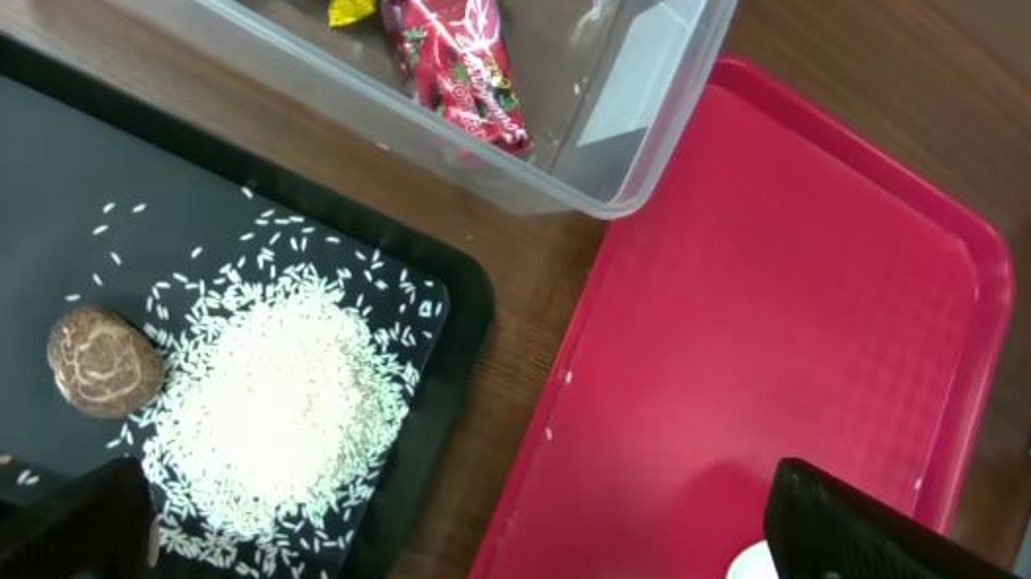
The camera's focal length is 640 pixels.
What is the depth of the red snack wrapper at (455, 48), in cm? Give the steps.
Actual span ~ 4.9 cm
Opposite edges: (399, 62), (498, 38)
Apparent span = sqrt((498 - 399)**2 + (62 - 38)**2) = 102 px
Depth = focal length * actual span / apparent span = 640 * 4.9 / 102 = 30.7 cm
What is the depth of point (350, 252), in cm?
31.3
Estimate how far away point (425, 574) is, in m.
0.32
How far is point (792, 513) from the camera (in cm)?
8.8
